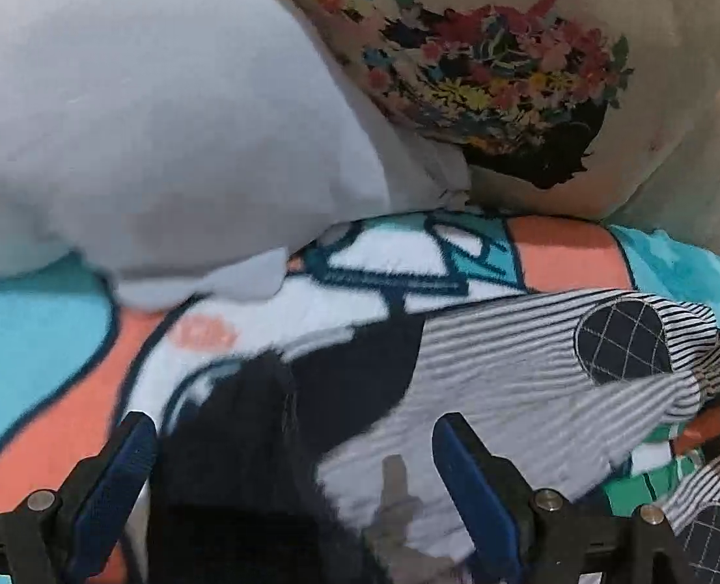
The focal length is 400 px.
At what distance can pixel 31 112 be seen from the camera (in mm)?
118

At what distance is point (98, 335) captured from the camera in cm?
18.8

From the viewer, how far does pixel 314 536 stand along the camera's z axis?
0.137m

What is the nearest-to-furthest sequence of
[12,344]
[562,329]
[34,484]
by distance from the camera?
[34,484], [12,344], [562,329]

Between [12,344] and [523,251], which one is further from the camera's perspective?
[523,251]

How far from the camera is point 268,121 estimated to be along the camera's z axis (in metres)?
0.173

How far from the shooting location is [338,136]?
202 mm

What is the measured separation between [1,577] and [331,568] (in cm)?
15.6

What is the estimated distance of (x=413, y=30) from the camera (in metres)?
0.173

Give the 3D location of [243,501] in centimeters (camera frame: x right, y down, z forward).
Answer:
(-4.4, 8.5, 14.0)

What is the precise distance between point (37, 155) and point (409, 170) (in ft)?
0.712

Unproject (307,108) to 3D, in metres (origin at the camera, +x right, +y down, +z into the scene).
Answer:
(-0.023, -0.091, 0.183)

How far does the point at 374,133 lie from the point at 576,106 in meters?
0.126

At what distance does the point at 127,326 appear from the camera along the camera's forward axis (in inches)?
7.75

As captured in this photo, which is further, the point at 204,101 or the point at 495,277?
the point at 495,277

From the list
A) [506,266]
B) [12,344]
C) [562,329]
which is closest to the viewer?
[12,344]

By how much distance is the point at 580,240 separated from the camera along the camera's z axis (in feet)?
1.021

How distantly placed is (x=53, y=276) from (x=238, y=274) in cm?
13.1

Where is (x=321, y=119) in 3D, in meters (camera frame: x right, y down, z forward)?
(-0.017, -0.088, 0.191)

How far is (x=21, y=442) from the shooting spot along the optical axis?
0.135m

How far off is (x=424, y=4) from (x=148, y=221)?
0.176 m

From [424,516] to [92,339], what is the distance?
0.194m

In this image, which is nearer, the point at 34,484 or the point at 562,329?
the point at 34,484
